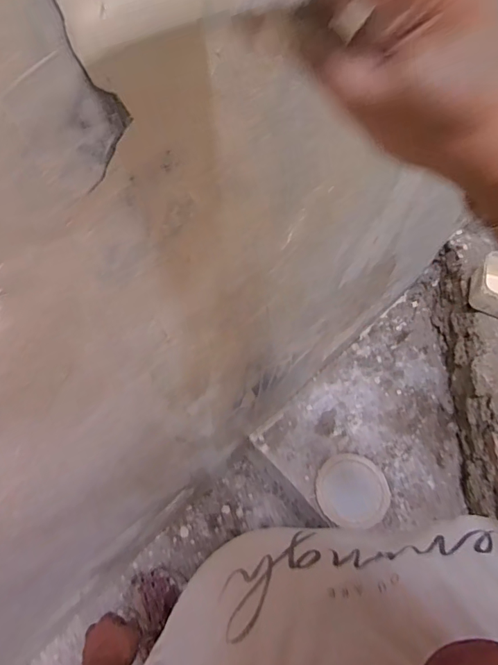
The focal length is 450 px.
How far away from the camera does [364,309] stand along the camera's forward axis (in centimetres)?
104.7

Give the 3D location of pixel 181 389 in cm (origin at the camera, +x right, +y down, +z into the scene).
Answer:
(-8.8, 7.3, 57.9)

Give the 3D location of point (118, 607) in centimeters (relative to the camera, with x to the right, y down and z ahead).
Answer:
(-31.0, 65.3, 105.9)

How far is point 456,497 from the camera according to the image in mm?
1026

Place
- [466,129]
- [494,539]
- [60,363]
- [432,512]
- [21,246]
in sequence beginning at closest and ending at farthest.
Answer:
[466,129] → [21,246] → [494,539] → [60,363] → [432,512]

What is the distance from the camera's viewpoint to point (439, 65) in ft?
0.483

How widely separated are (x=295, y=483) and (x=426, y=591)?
77.8cm

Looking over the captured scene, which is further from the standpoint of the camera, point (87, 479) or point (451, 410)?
point (451, 410)

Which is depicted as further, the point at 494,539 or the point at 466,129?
the point at 494,539

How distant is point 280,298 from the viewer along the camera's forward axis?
2.061ft

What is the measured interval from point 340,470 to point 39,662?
797mm

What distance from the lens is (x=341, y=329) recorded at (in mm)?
1028

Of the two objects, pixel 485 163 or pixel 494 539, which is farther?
pixel 494 539

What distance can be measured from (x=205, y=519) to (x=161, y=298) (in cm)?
93.8

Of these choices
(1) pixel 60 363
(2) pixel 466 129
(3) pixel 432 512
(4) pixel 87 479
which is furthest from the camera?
(3) pixel 432 512

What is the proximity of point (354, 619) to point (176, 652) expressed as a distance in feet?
0.376

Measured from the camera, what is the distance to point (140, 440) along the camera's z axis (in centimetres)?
59.9

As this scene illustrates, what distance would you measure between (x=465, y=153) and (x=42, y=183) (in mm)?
198

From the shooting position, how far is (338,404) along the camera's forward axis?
114.0cm

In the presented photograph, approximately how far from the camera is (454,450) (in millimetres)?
1078

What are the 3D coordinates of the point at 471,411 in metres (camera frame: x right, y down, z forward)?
(0.507, 0.181, 1.018)

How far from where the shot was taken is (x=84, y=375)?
393 mm

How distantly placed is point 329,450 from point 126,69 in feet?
3.281
